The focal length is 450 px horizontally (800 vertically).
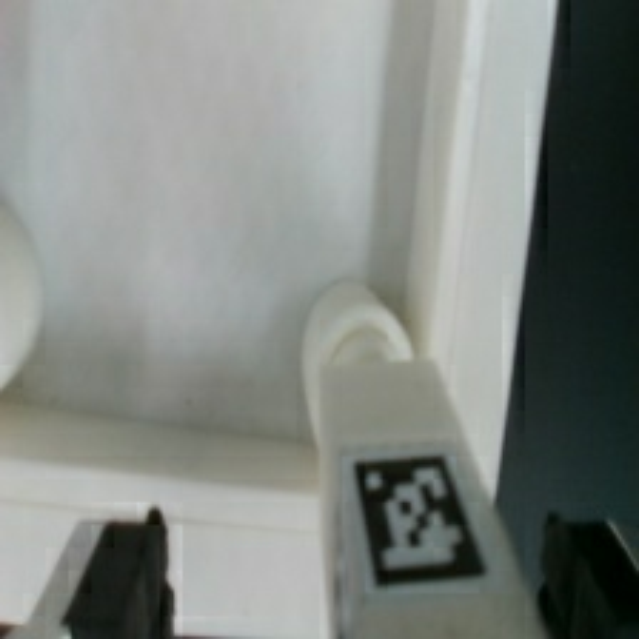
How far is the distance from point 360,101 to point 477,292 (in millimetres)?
52

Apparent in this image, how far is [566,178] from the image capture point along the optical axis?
170 mm

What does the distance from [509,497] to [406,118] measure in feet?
0.317

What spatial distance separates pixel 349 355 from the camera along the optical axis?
12.8 cm

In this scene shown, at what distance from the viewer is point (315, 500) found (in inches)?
5.27

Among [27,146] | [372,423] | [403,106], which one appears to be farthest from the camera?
[403,106]

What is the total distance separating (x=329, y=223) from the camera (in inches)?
5.98

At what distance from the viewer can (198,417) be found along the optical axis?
0.149 metres

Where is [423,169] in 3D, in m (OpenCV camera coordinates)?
(0.033, -0.027, 0.151)

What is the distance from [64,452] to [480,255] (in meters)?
0.122

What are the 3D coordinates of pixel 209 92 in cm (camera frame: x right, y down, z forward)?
(-3.5, -3.9, 14.0)

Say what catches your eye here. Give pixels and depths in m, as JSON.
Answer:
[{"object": "panel", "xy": [229, 201], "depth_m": 0.144}]

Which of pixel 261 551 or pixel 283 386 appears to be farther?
pixel 283 386

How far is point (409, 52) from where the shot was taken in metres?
0.151

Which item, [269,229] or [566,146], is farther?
[566,146]

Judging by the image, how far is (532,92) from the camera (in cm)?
13.3

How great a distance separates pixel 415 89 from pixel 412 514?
0.306 ft

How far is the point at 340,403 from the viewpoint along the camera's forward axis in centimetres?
10.6
